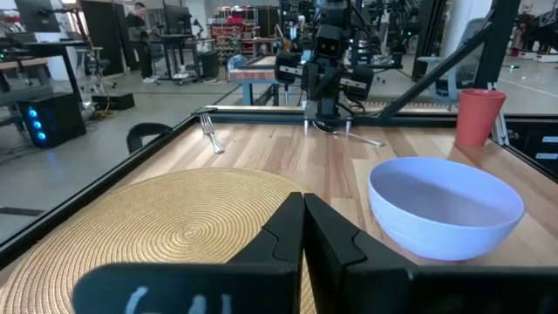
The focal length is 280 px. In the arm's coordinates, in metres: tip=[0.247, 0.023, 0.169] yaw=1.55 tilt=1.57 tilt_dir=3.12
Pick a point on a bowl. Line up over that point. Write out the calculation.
Bowl: at (448, 210)
Where the gripper would land: below the picture
Offset right in the picture ~ 0.204 m
Offset up in the picture ~ 0.225 m
Picture right, in the arm's axes = (cos(yaw), sin(yaw)) = (cos(1.55), sin(1.55)) = (0.021, 1.000)
Picture up, in the arm's axes = (-sin(yaw), cos(yaw)) = (-1.000, 0.021)
Move = offset right * picture right + offset up * picture up = 0.204 * (0.021, 1.000) + 0.225 * (-1.000, 0.021) = (-0.221, 0.209) m
Target = tip + move = (0.247, 0.023) + (-0.221, 0.209) = (0.026, 0.232) m
Distance to move = sqrt((-0.221)**2 + 0.209**2) = 0.304 m
Lined up before moving (within 0.02 m)? 0.304 >= 0.02, so no
